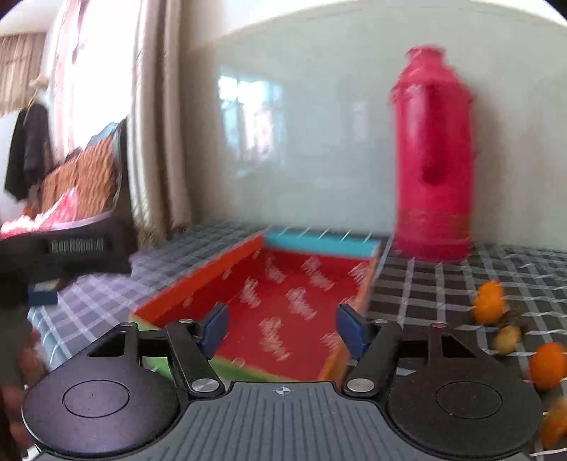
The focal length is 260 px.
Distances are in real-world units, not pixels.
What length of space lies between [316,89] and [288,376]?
0.557 metres

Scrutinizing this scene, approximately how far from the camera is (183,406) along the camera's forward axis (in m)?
0.050

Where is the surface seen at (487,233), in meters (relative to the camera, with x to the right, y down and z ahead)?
(0.421, -0.022, 0.426)

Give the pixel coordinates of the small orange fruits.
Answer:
[488,301]

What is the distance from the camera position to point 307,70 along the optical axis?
51.0 cm

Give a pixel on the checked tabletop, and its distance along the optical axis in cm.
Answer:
(442, 284), 30.5 cm

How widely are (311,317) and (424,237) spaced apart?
0.761 feet

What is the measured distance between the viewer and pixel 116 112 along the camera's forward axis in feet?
3.301

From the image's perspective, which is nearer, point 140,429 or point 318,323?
point 140,429

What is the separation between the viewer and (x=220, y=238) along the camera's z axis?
1.856 ft

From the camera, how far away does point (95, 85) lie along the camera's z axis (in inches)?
42.83

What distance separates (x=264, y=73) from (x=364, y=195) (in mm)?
387

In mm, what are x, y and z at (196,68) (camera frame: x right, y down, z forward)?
(-261, -534, 644)

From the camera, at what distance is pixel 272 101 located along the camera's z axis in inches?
22.57

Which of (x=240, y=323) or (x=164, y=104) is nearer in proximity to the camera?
(x=240, y=323)

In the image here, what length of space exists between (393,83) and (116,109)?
125.6 centimetres

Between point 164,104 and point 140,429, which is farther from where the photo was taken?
point 164,104

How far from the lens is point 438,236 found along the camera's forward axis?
14.02 inches

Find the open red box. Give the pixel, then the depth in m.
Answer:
[284, 301], 0.306 m

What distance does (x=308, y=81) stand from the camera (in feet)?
1.701
